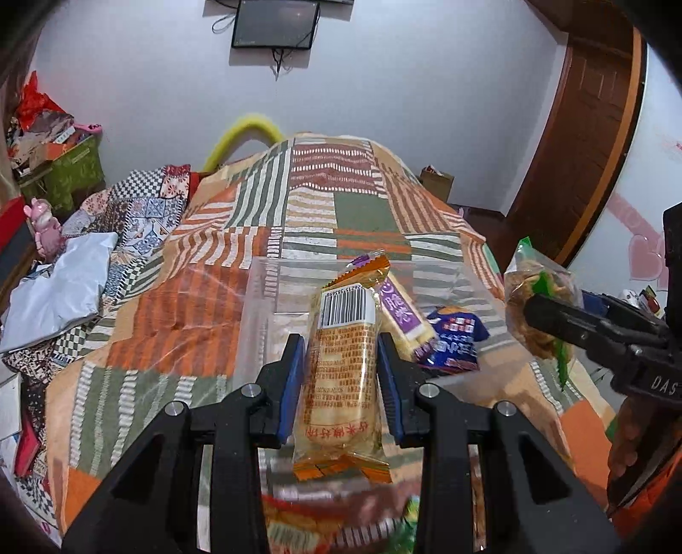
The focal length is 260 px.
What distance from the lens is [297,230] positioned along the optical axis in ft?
1.305

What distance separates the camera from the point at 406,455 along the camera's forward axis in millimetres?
180

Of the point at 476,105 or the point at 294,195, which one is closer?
the point at 294,195

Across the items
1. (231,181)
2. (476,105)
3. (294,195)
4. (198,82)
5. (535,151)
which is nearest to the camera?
(294,195)

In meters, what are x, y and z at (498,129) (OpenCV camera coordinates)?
(1.171, -1.097, 1.488)

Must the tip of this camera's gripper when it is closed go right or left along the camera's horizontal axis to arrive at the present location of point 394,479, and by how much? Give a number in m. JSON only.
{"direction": "right", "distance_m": 0.042}

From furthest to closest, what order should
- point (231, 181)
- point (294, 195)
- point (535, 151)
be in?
point (535, 151) → point (231, 181) → point (294, 195)

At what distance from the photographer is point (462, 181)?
1.790 m

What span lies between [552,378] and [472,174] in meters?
1.909

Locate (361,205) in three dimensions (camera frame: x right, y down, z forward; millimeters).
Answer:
(35, -129, 471)

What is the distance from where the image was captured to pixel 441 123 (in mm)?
1417

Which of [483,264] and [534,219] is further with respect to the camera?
[534,219]

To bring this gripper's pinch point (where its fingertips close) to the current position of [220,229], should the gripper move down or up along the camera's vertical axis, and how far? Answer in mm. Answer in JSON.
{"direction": "up", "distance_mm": 108}

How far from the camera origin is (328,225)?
41.8 cm

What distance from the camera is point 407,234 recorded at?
43.6 cm

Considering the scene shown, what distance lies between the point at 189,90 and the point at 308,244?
132.7 centimetres

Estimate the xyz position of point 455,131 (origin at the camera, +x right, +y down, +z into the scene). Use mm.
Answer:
(767, -979, 1471)

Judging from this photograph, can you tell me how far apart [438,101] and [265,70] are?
104.4 centimetres

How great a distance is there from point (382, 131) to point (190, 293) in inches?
58.69

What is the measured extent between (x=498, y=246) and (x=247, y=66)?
208.5 centimetres

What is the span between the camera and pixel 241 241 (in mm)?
350

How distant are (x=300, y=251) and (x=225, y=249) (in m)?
0.110

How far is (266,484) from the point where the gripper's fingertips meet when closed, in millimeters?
143

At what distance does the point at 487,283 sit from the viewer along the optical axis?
448 millimetres

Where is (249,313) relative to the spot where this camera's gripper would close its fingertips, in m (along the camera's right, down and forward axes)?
(-0.073, -0.004, 0.066)

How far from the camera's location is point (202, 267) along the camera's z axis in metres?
0.306

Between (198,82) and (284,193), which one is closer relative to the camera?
(284,193)
